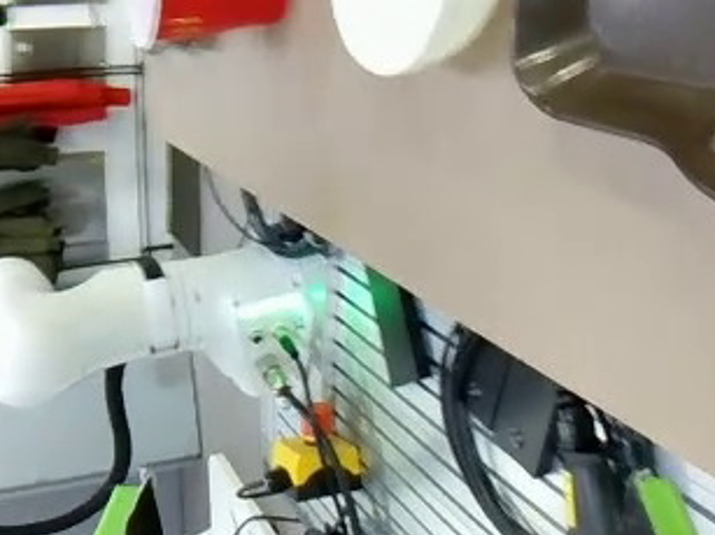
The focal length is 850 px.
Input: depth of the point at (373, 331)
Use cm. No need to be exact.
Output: Around 87 cm
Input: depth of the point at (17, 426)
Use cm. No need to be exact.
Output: Around 429 cm
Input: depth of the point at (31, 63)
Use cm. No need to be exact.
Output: Around 372 cm
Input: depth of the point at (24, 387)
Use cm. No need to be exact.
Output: Around 84 cm
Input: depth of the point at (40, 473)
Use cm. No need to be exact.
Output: Around 441 cm
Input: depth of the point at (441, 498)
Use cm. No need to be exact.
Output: Around 78 cm
